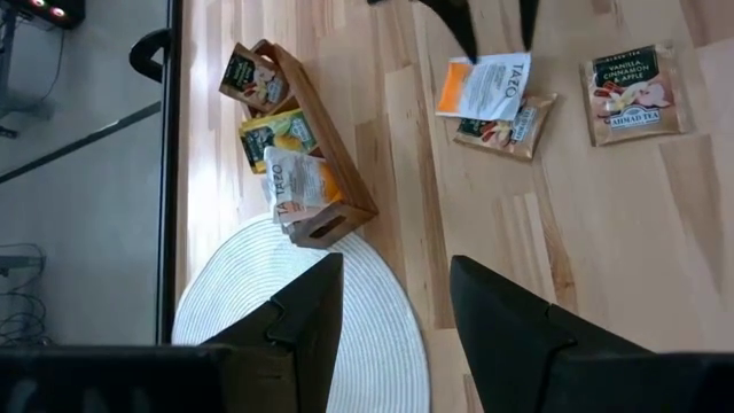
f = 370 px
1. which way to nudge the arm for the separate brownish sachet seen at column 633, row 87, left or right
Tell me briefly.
Should be right.
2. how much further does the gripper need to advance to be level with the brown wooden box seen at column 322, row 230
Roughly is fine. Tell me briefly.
Around 25 cm to go.
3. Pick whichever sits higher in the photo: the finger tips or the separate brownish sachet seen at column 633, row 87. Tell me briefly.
The separate brownish sachet seen at column 633, row 87 is higher in the photo.
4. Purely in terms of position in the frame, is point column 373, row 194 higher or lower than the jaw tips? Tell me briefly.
In the frame, point column 373, row 194 appears higher than the jaw tips.
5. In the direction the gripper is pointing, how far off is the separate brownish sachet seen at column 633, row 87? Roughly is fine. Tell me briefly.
Estimated 22 cm.
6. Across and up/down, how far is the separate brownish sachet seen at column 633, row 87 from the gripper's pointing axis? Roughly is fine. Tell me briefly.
Shift 21 cm right and 5 cm up.
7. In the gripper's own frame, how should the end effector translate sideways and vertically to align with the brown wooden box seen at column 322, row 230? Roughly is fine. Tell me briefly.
Shift 6 cm left and 9 cm down.
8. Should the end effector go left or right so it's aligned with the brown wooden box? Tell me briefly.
Should be left.
